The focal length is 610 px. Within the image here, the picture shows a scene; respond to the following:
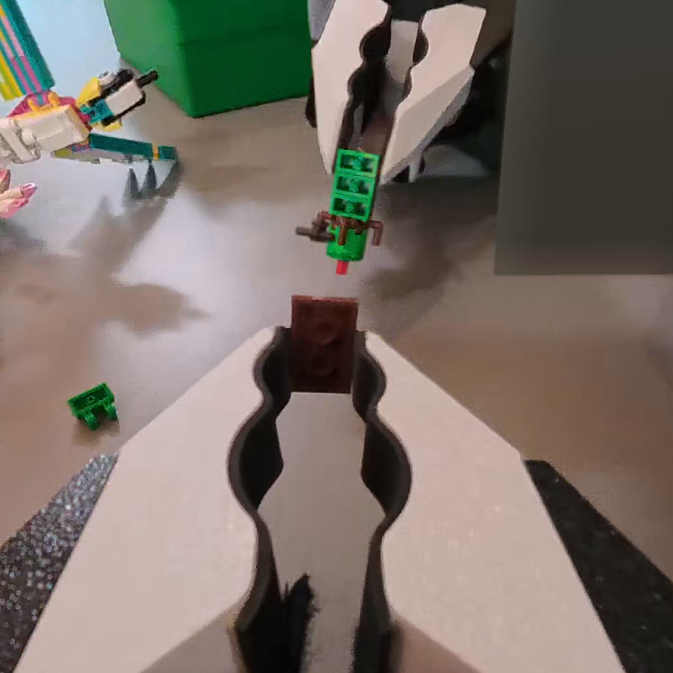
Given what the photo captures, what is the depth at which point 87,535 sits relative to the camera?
0.077 metres

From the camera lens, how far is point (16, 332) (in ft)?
0.898

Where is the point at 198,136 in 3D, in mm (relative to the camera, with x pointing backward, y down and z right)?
(-446, -137, -100)

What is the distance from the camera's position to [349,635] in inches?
6.62

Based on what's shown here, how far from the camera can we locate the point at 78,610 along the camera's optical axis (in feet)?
0.219

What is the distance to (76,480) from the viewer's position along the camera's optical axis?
0.087 meters

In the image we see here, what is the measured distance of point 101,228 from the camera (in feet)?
1.137

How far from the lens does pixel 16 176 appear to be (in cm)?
39.7

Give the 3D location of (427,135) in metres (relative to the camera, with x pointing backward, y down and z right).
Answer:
(-0.252, -0.077, 0.034)

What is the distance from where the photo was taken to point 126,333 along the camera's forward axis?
0.898ft

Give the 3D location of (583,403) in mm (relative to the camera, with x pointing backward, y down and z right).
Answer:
(-244, 28, 96)

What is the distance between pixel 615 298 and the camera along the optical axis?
300 mm
